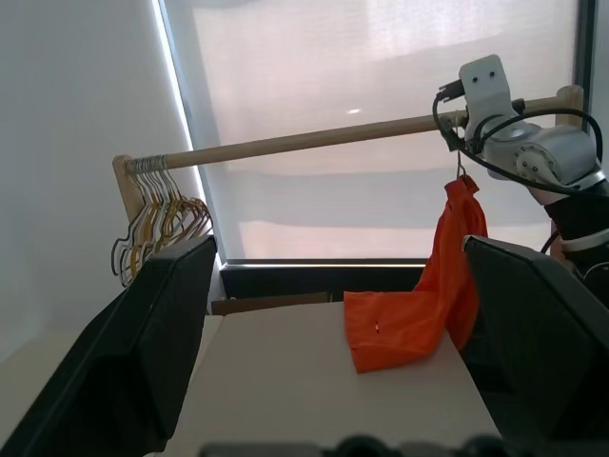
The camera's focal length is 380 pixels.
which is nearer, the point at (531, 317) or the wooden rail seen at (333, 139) The point at (531, 317).
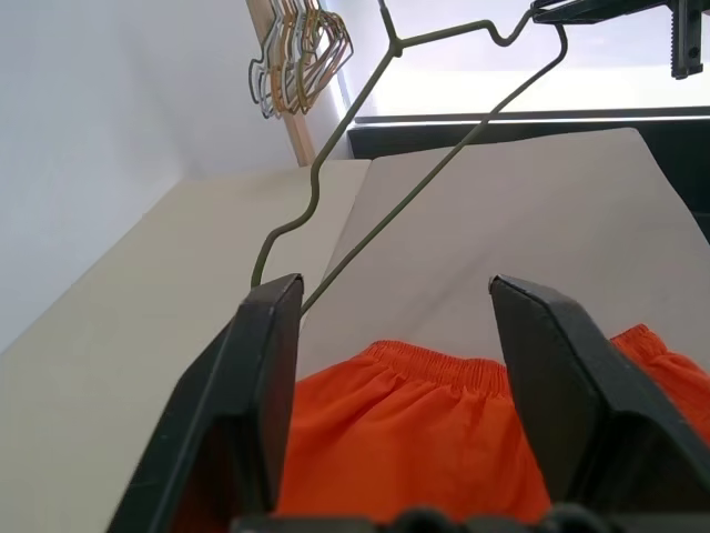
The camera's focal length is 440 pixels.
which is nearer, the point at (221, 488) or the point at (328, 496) The point at (221, 488).
